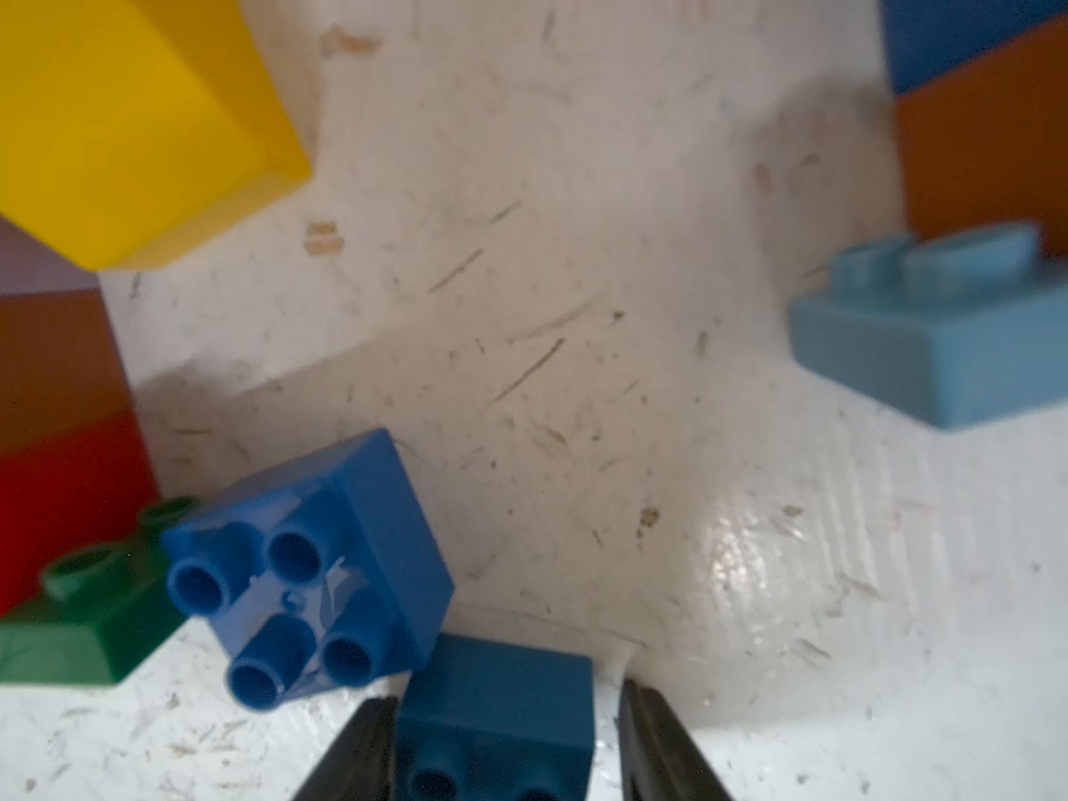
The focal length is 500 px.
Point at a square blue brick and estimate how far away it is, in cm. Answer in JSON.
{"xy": [496, 742], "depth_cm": 8.2}
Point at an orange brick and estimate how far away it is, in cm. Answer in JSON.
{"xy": [1057, 156], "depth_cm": 4.9}
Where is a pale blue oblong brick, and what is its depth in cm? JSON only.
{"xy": [988, 351], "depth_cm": 4.8}
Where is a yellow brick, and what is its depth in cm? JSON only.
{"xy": [67, 117], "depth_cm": 5.7}
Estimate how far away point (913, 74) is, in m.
0.062
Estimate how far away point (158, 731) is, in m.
0.116
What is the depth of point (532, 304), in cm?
8.1
